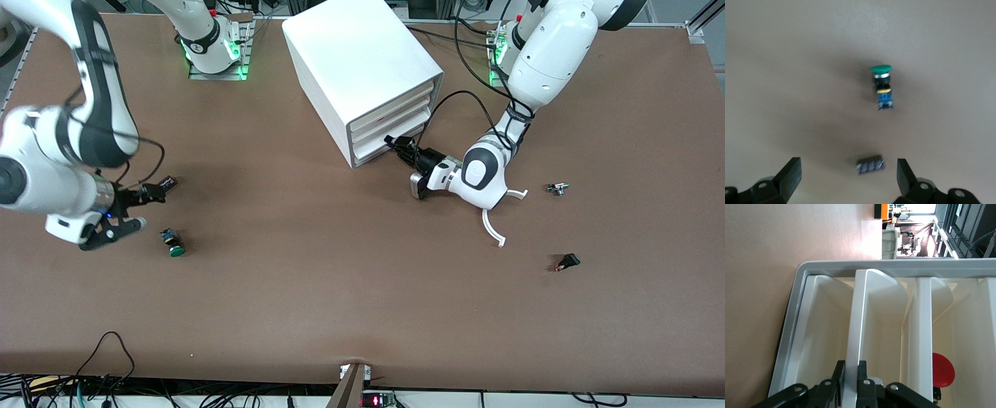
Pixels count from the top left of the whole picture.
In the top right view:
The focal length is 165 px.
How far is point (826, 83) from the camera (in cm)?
33.5
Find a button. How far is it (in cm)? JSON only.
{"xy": [881, 87], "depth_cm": 30.1}
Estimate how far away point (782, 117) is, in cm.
36.6
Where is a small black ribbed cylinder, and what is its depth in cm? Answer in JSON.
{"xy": [870, 165], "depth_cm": 36.9}
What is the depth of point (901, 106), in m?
0.342
